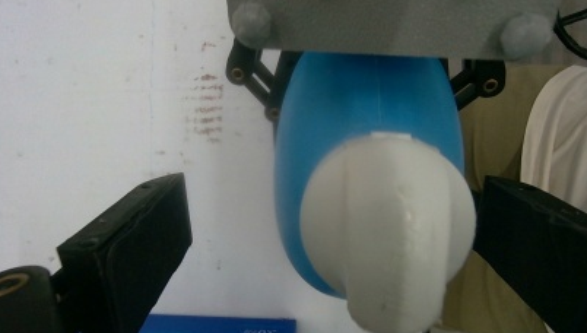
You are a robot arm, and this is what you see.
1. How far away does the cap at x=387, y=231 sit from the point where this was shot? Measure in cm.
6.1
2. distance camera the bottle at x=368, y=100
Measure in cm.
8.3
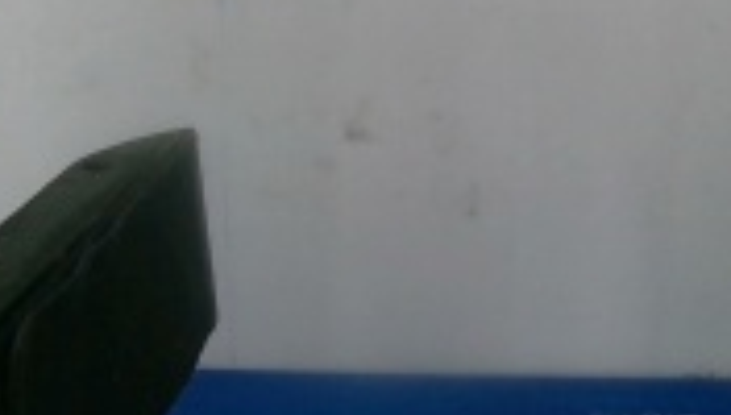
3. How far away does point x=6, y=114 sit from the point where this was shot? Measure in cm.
29.2
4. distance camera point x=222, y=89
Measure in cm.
27.7
